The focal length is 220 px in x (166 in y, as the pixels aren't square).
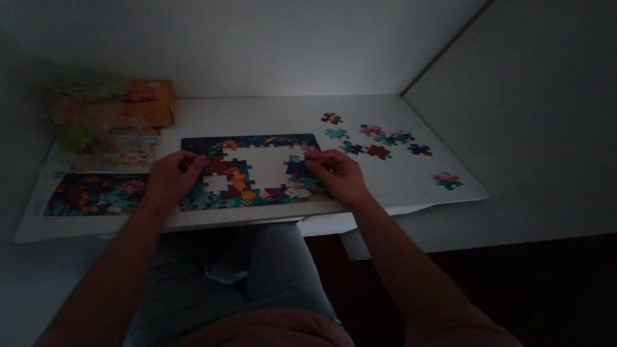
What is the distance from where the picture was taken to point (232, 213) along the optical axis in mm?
362

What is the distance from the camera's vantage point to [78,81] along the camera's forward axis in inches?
13.93

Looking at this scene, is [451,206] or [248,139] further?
[451,206]

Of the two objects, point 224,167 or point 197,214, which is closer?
point 197,214

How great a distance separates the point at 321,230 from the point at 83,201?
0.766m

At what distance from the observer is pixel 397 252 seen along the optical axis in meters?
0.370

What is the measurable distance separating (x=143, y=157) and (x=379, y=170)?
1.656 ft

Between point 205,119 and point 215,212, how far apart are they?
0.307 m

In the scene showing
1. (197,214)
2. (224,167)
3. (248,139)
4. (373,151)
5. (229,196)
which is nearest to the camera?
(197,214)

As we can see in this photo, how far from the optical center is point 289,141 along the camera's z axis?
1.689 feet

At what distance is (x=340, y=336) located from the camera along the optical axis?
373mm

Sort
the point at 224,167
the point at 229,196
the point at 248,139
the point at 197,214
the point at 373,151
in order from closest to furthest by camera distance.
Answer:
the point at 197,214 < the point at 229,196 < the point at 224,167 < the point at 248,139 < the point at 373,151

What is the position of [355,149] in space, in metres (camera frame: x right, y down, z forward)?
(0.101, -0.072, 0.555)

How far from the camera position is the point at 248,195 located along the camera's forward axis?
39.2 centimetres

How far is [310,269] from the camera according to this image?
49.4 cm

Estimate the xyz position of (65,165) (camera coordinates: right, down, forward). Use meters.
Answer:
(-0.450, -0.027, 0.311)

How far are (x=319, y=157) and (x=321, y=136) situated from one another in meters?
0.165

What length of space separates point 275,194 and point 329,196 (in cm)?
10.5

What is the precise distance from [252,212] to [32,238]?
38.0 centimetres

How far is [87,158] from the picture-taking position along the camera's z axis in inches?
13.13

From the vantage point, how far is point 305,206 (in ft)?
1.396

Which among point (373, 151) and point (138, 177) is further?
point (373, 151)

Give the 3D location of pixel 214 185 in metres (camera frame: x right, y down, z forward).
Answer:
(-0.177, 0.027, 0.387)
